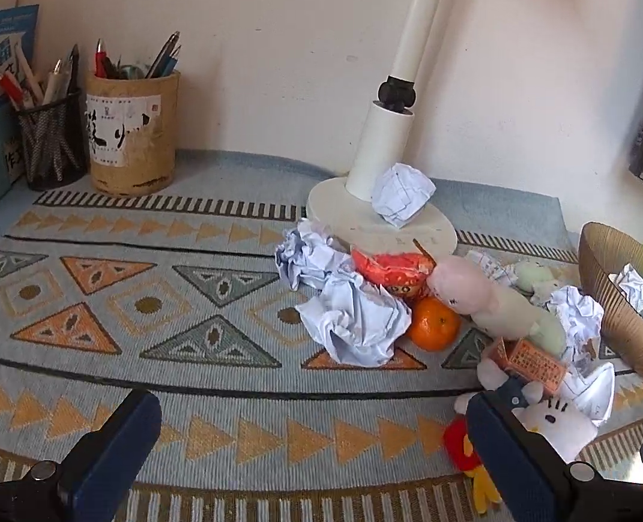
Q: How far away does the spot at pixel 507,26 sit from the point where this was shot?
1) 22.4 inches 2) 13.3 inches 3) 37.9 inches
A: 2) 13.3 inches
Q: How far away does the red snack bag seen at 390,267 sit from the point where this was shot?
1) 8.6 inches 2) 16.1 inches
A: 1) 8.6 inches
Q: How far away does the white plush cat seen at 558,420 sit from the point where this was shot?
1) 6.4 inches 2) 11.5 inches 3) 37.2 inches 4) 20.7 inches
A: 1) 6.4 inches
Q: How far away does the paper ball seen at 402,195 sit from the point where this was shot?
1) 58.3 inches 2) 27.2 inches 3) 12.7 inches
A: 3) 12.7 inches
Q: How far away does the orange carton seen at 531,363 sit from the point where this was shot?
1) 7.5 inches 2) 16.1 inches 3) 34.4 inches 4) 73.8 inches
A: 1) 7.5 inches
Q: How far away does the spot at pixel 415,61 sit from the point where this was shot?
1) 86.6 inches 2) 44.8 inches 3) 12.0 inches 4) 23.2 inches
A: 3) 12.0 inches
